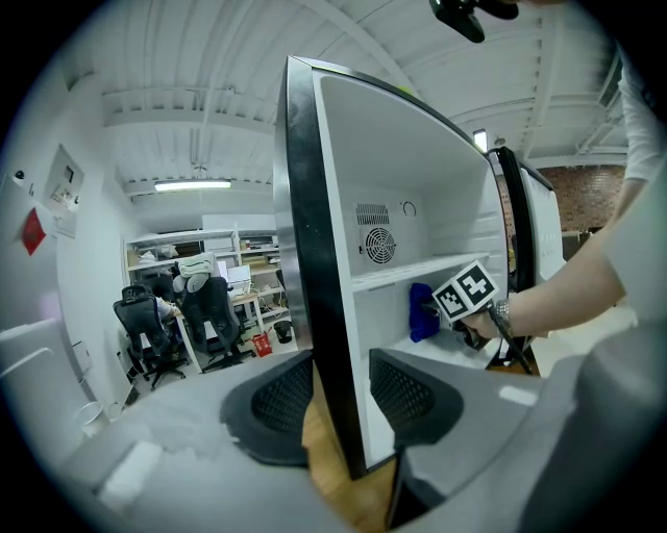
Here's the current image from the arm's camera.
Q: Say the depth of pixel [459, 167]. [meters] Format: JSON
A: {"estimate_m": 0.239}
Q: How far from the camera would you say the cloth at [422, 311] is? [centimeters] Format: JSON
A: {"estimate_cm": 35.2}
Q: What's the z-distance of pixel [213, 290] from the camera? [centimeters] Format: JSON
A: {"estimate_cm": 116.6}
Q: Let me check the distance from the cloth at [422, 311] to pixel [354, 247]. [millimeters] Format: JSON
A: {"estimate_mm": 228}
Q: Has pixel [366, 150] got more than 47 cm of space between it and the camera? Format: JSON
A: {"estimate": false}
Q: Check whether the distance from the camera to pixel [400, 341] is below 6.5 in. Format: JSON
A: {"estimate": false}
